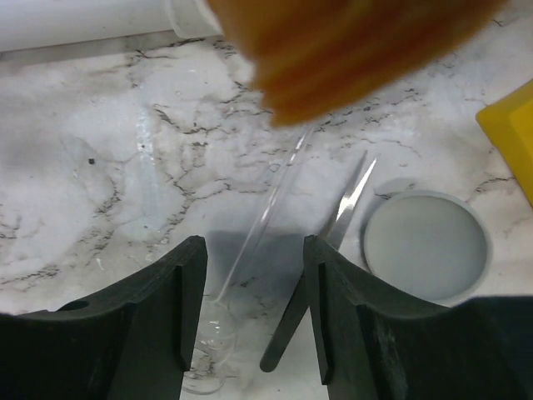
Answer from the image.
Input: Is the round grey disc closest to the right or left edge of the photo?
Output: right
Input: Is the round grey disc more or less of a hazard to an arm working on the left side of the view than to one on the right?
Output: less
